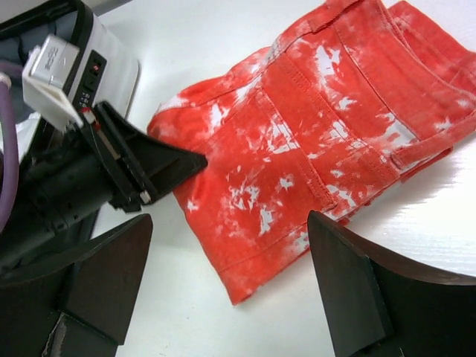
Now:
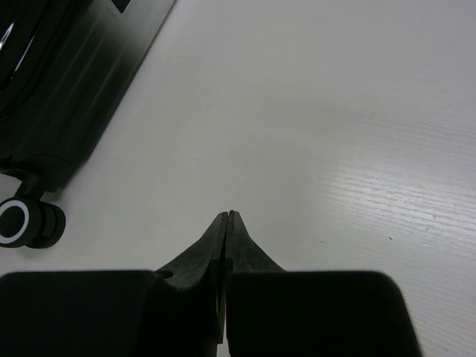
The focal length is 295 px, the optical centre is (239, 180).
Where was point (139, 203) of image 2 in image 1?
hidden
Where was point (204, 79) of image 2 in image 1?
hidden
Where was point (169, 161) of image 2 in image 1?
hidden
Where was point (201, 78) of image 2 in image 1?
hidden
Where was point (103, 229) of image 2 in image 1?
hidden
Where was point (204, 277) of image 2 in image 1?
on the gripper
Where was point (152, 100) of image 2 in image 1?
hidden
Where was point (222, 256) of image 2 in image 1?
on the gripper
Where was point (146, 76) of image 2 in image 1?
hidden
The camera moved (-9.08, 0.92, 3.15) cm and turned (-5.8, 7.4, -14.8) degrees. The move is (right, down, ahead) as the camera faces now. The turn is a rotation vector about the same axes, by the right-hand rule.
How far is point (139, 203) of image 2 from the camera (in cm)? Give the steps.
Match in image 1: hidden, so can't triangulate
Depth ≈ 32.2 cm
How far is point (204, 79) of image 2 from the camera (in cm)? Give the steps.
Match in image 1: hidden, so can't triangulate
Depth ≈ 34.7 cm
